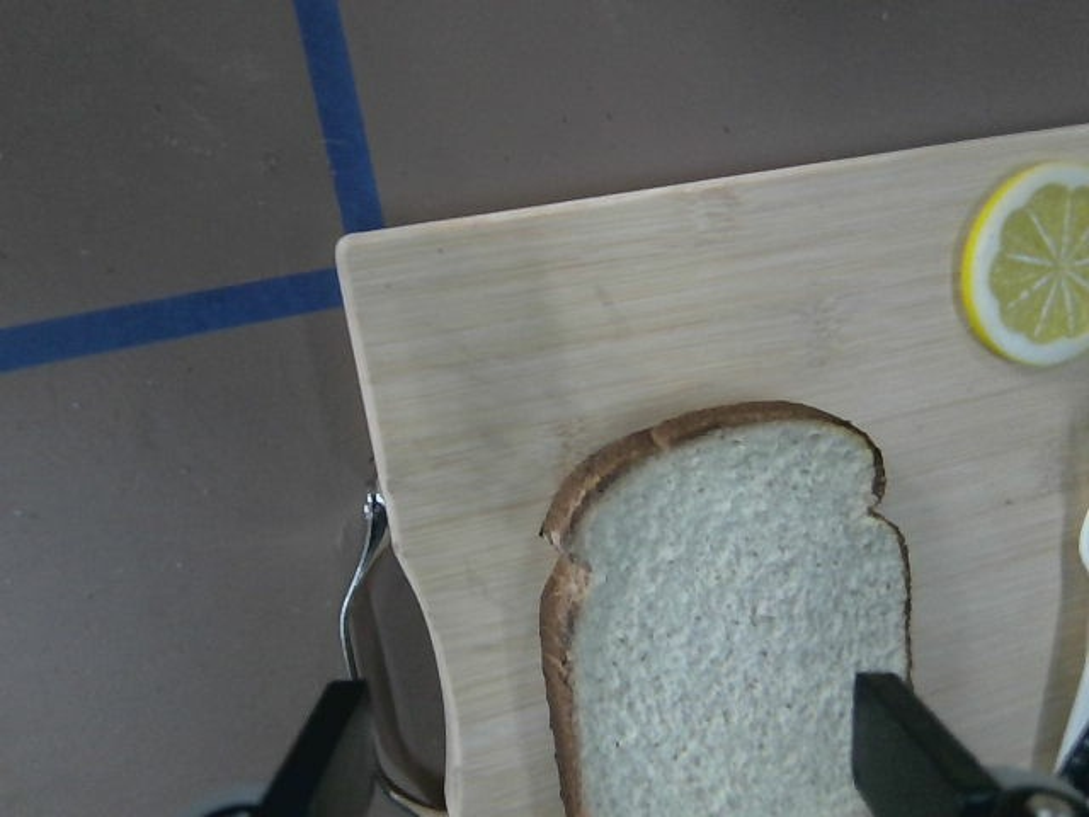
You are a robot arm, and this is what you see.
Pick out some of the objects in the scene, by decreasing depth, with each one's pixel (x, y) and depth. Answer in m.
- yellow lemon slice: [1025, 261], 0.228 m
- bread slice: [718, 589], 0.213 m
- wooden cutting board: [496, 353], 0.196 m
- blue tape: [341, 118], 0.190 m
- blue tape: [48, 341], 0.184 m

